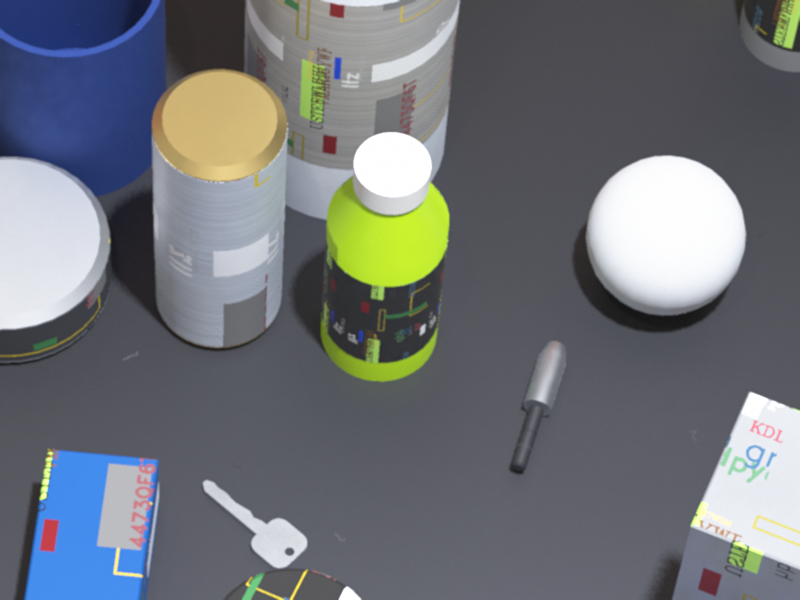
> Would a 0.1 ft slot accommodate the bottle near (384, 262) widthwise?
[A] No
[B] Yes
A
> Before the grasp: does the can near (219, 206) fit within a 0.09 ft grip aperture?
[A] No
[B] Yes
A
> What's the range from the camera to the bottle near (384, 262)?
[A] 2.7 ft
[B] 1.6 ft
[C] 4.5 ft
C
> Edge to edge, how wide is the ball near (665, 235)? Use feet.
0.2 ft
